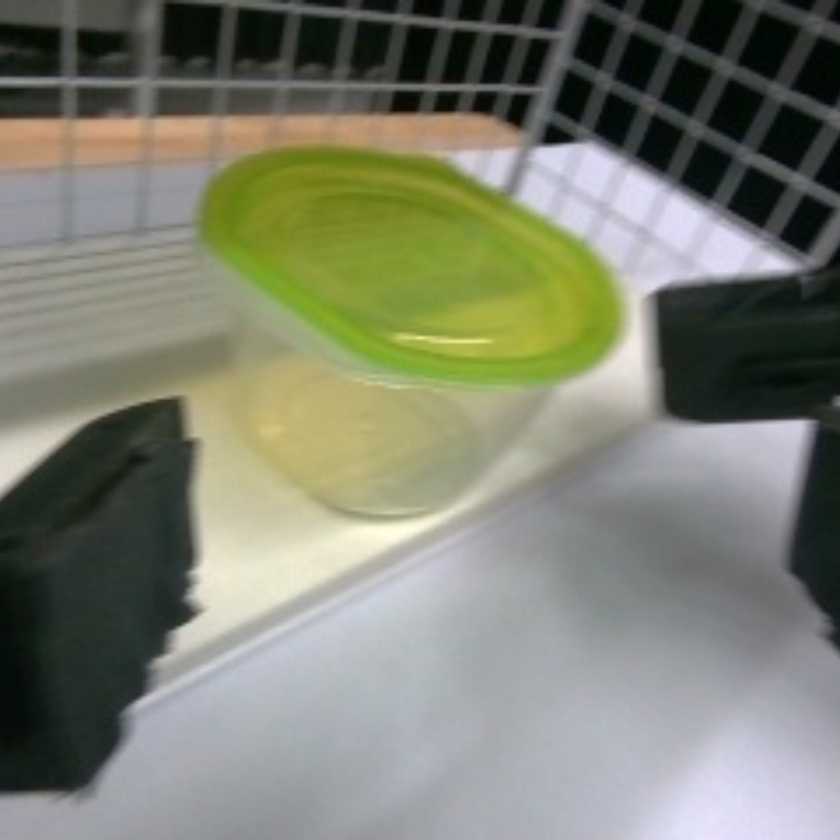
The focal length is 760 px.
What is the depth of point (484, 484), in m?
0.23
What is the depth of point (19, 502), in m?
0.08
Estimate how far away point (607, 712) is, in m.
0.19
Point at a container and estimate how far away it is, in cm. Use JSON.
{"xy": [393, 369], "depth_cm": 15.5}
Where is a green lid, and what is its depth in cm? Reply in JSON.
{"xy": [404, 222], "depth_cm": 21.7}
